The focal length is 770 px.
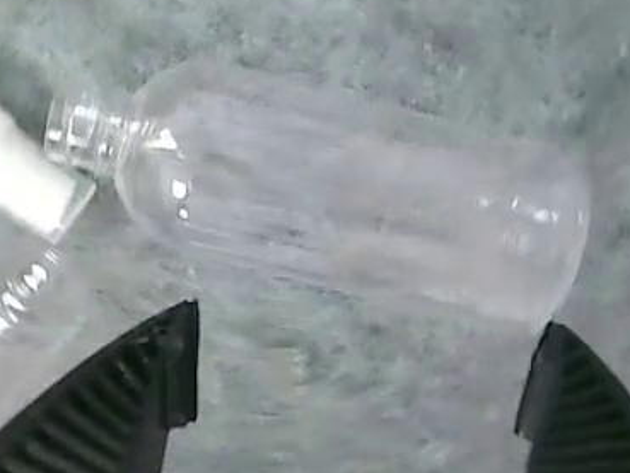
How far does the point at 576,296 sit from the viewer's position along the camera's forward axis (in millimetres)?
204

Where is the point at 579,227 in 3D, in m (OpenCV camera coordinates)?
(0.066, -0.002, 0.196)

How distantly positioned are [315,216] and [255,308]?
0.031 meters

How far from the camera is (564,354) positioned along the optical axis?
4.84 inches

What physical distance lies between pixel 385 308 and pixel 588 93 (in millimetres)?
72

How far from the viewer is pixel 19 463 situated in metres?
0.093

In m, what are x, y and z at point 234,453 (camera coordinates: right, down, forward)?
(-0.023, 0.062, 0.223)

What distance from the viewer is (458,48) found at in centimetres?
17.7

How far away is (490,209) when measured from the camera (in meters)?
0.193

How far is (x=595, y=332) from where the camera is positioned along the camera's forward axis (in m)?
0.208

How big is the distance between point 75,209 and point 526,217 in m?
0.109

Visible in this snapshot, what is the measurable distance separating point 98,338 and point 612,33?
5.83 inches

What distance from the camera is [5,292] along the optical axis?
199 mm

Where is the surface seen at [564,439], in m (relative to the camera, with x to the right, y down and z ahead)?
(0.032, 0.026, 0.103)

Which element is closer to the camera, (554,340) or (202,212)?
(554,340)

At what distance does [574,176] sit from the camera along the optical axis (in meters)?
0.190

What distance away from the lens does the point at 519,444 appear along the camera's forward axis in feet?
0.730

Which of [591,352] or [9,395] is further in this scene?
[9,395]

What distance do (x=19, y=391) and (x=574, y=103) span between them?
0.536ft

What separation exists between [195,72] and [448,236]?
75mm

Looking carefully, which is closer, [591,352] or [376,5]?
[591,352]
